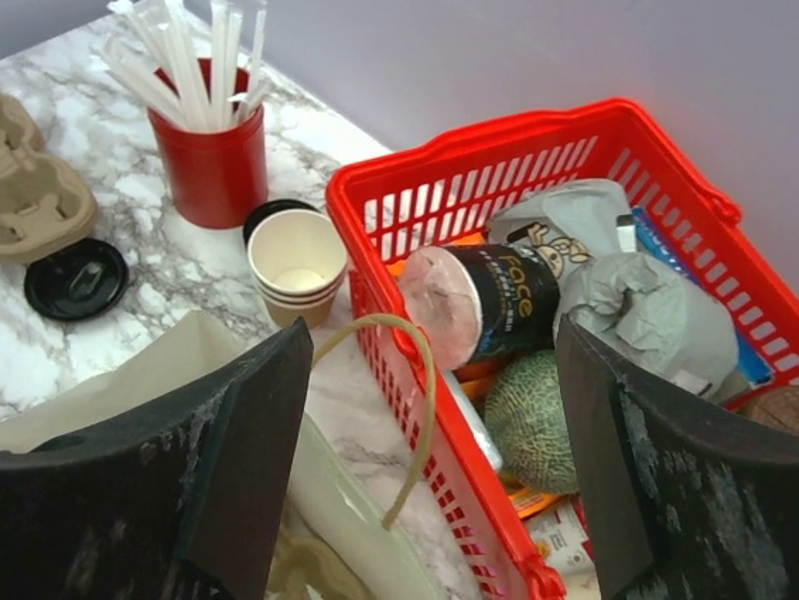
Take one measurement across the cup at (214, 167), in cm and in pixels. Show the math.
True size ≈ 9.7 cm
Endpoints: (165, 170), (264, 165)
Apparent size = √((264 - 165)² + (170 - 165)²) = 99 px
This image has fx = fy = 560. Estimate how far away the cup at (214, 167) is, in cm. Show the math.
Distance from the camera = focal length · true size / apparent size = 560 · 9.7 / 99 = 54.9 cm
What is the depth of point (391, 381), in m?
0.499
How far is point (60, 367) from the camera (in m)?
0.516
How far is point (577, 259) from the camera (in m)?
0.481
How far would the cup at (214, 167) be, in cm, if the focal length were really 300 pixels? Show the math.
Distance from the camera = focal length · true size / apparent size = 300 · 9.7 / 99 = 29.4 cm
